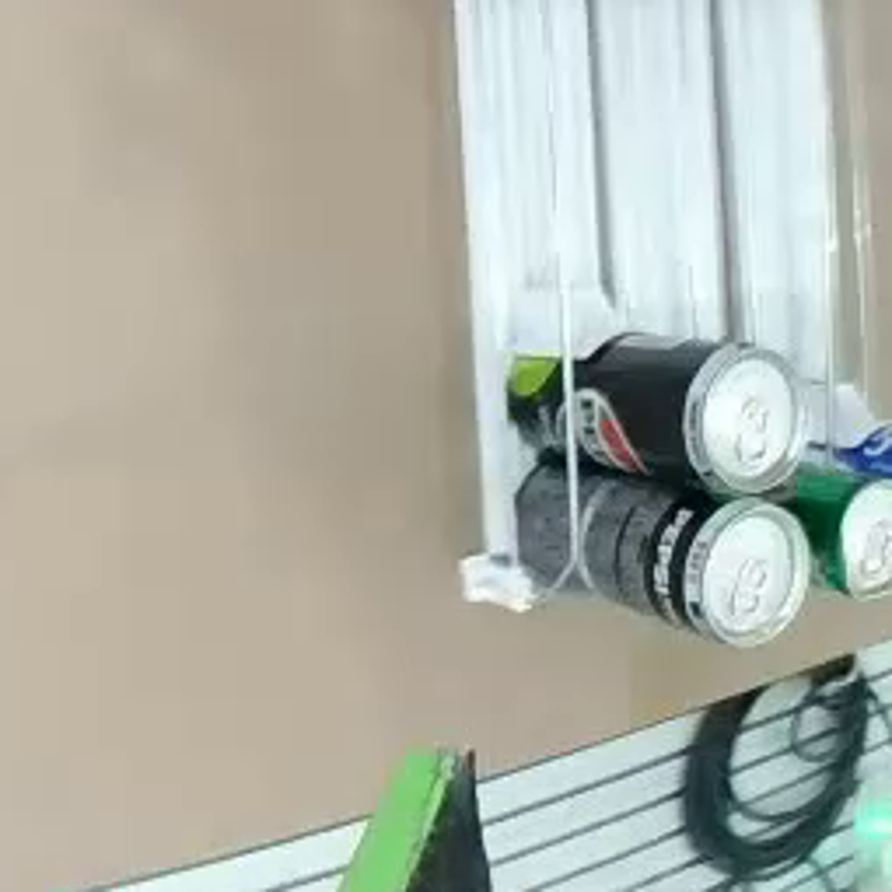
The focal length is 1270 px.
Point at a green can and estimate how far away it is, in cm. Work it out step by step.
Pixel: (858, 519)
Edge pixels: (851, 473), (851, 596)
Span in pixels = 596 − 473 = 123 px
True span ≈ 5.0 cm
Depth = focal length × true span / span in pixels = 1270 × 5.0 / 123 = 51.6 cm
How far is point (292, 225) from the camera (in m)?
0.50
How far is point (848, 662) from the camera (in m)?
0.90
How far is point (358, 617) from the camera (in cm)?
52.8
